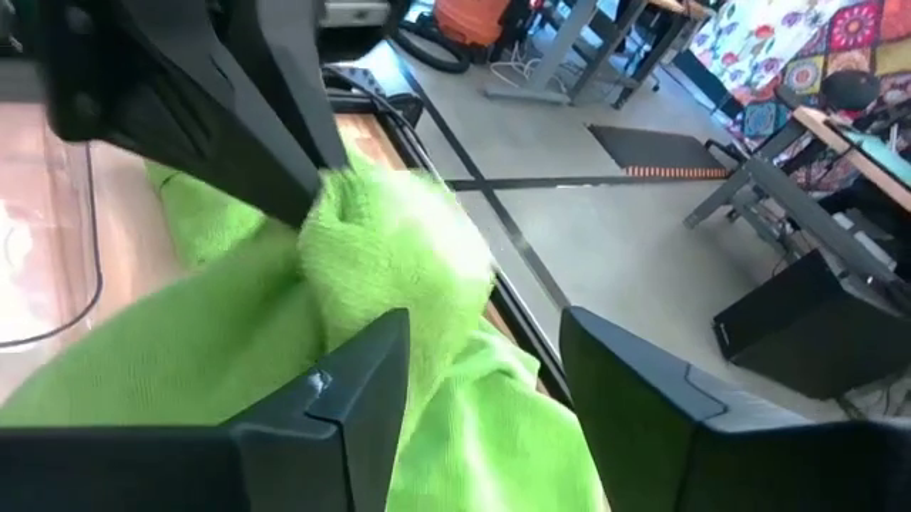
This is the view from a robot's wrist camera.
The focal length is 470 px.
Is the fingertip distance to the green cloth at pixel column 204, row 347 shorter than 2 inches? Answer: no
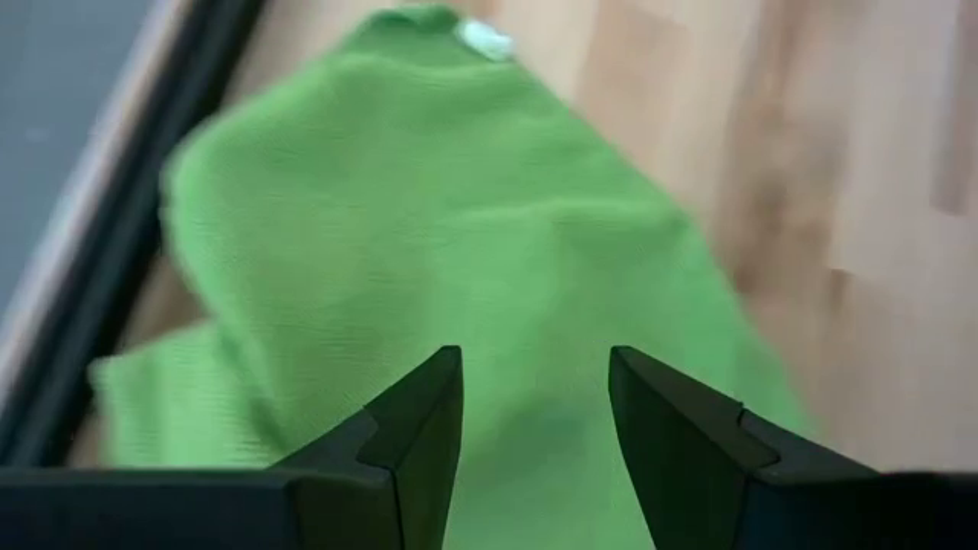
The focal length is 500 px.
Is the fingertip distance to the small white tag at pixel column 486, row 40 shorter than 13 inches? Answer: yes
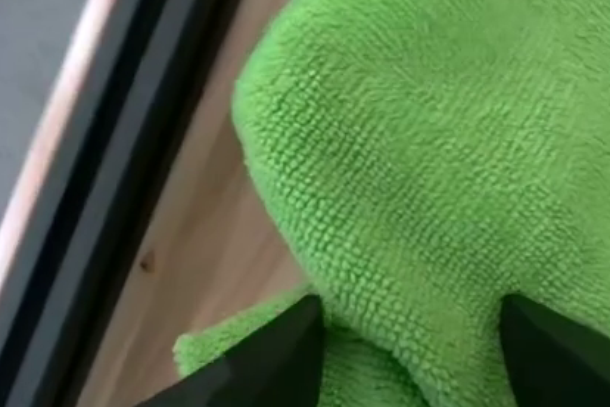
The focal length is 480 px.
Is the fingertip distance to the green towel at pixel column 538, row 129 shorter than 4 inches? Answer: yes
